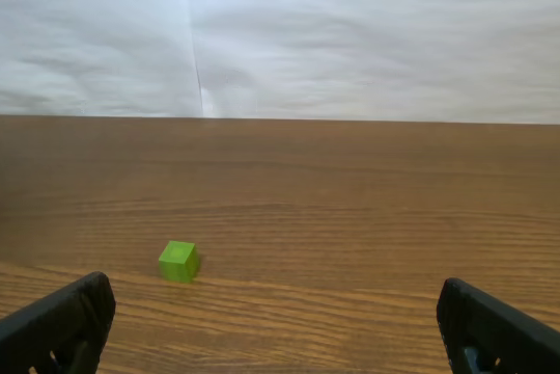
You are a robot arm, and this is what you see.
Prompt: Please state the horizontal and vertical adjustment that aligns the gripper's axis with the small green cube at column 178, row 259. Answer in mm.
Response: 91 mm left and 131 mm down

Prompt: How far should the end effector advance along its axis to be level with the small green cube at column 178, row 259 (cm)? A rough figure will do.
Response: 17 cm

